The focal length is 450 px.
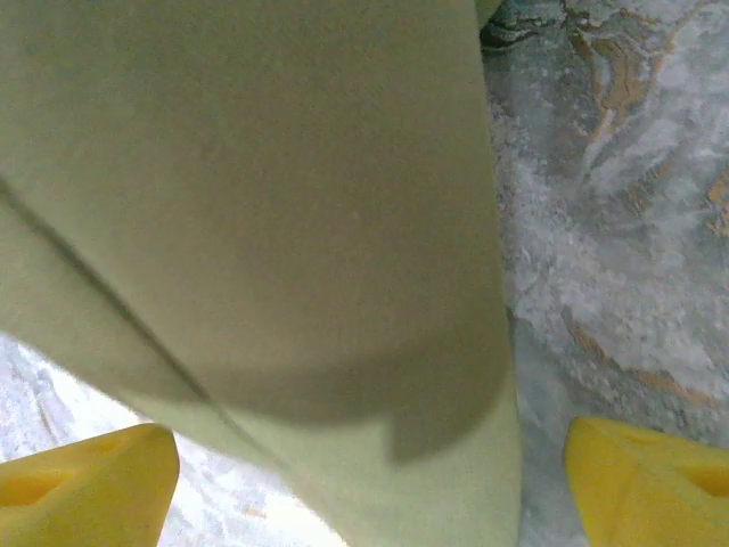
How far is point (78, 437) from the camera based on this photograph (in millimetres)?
197

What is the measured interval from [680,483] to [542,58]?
118 millimetres

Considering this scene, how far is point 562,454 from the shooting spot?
0.373ft

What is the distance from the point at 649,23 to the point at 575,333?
88 mm

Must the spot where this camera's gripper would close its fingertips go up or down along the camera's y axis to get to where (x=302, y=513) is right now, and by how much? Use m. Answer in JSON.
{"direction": "down", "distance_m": 0.042}

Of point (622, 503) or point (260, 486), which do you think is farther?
point (260, 486)

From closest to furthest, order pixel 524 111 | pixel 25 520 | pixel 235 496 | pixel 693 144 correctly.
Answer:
pixel 25 520
pixel 693 144
pixel 524 111
pixel 235 496

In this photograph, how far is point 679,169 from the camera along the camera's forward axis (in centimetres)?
11.3

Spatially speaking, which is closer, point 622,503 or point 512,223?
point 622,503

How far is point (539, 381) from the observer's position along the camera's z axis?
119mm

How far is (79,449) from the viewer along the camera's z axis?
78mm

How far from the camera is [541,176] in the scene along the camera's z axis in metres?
0.128

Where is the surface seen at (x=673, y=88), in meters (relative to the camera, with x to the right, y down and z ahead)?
(0.082, -0.049, 0.117)

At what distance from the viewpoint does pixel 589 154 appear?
123 millimetres

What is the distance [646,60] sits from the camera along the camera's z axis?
12.1cm

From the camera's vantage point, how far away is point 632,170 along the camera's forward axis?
0.387 ft

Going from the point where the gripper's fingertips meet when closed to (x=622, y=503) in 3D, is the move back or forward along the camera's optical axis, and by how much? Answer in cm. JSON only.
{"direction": "back", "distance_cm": 1.8}

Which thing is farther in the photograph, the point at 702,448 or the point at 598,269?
the point at 598,269

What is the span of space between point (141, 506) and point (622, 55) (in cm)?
16.0

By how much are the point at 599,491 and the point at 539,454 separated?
34 mm

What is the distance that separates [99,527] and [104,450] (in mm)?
13

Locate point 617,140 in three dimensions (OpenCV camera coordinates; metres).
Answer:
(0.069, -0.036, 0.121)

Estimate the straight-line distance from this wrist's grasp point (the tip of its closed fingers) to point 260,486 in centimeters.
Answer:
7.8

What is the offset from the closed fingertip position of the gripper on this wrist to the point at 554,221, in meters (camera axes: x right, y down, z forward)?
(0.052, -0.050, 0.031)

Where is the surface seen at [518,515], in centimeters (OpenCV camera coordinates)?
(3.9, 6.2, 11.3)

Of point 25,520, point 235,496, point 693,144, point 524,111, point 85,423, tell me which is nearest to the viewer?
point 25,520

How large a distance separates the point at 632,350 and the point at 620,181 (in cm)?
4.5
